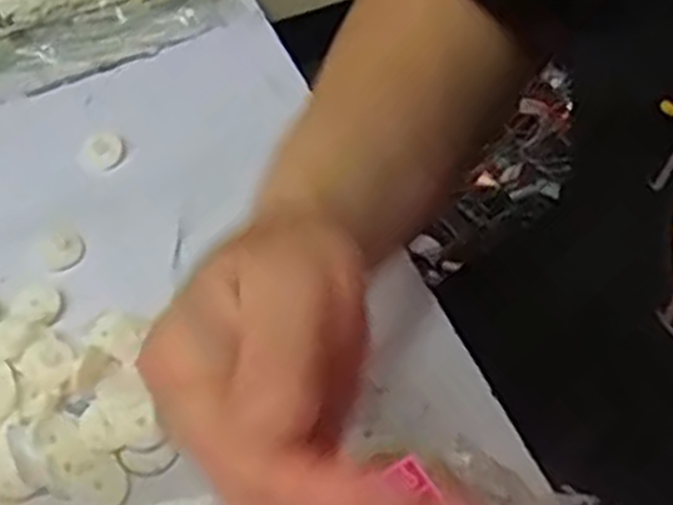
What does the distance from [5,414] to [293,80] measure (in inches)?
9.37

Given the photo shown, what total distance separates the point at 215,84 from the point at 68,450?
9.02 inches

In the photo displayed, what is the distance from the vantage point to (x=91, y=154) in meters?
0.487

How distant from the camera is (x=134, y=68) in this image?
1.736 ft

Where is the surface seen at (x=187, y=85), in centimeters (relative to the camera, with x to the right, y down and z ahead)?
(-8.6, -9.6, 52.1)

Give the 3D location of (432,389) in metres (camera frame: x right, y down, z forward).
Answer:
(0.041, 0.060, 0.406)

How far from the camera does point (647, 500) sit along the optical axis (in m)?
0.439

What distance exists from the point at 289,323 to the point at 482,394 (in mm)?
184

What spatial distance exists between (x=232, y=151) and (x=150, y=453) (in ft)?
0.567

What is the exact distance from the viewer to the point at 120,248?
17.91 inches

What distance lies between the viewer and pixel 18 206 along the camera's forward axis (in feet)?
1.548

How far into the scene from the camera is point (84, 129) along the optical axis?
1.645 ft

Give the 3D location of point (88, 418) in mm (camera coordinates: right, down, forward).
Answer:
(-109, 72, 396)

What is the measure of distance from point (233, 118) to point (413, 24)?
0.148 metres

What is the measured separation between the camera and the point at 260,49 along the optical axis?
528 mm

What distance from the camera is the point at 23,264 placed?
44.8cm

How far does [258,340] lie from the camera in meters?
0.239

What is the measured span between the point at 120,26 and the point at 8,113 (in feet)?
0.279
